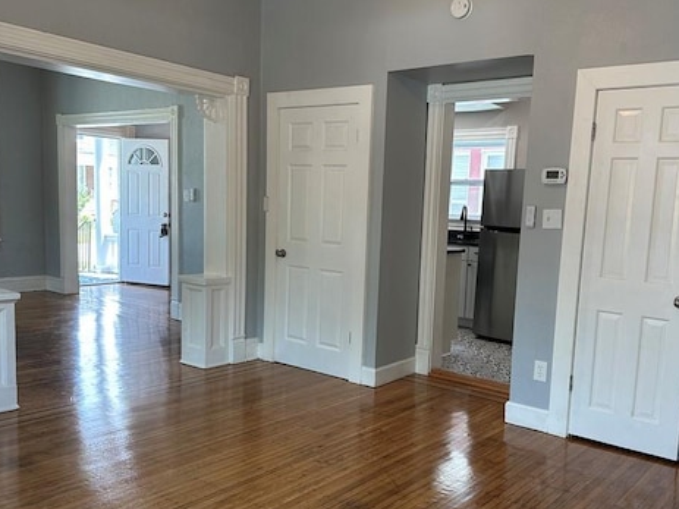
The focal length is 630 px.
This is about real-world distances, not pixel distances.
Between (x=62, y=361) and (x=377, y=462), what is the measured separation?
2.93 metres

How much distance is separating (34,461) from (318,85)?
299cm

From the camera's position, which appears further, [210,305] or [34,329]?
[34,329]

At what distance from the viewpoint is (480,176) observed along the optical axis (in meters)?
7.52

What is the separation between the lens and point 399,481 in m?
2.92

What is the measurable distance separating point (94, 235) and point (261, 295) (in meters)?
6.19

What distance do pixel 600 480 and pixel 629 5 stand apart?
2424mm

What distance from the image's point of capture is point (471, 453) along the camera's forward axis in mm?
3262

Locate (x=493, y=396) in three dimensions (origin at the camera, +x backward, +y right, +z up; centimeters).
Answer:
(-424, 106, -98)

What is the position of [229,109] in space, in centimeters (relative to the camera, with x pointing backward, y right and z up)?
(-485, -80, 107)

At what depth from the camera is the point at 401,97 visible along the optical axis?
4.43 meters

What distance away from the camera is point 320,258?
15.6 ft

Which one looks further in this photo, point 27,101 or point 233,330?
point 27,101

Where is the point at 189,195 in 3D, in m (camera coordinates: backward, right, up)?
(-6.31, -1.43, 0.56)

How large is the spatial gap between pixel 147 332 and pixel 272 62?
2775mm

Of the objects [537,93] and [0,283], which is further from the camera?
[0,283]

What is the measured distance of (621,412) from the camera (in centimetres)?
334

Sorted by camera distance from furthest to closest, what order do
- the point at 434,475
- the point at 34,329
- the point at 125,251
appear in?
the point at 125,251, the point at 34,329, the point at 434,475

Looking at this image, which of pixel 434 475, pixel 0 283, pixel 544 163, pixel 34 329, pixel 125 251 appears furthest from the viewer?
pixel 125 251

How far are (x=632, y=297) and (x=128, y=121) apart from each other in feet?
18.8

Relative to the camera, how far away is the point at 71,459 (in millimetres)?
3121

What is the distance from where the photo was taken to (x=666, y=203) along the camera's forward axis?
10.4ft

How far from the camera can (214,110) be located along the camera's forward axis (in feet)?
16.0
